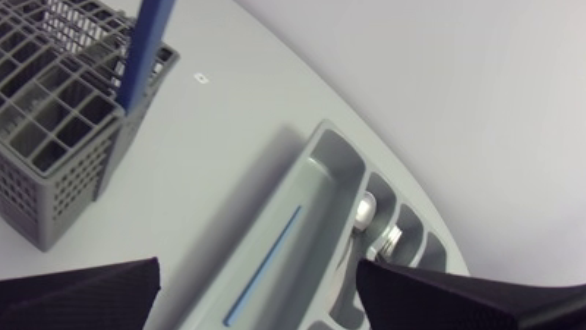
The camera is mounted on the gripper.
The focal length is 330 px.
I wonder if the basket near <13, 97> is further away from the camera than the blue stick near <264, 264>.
No
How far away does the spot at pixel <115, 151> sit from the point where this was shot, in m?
0.201 metres
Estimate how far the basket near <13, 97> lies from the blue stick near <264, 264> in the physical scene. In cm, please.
26.3 centimetres
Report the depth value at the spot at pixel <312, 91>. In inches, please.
22.8 inches
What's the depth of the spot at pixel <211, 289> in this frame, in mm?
229 millimetres
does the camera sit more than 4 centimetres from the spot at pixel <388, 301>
Yes
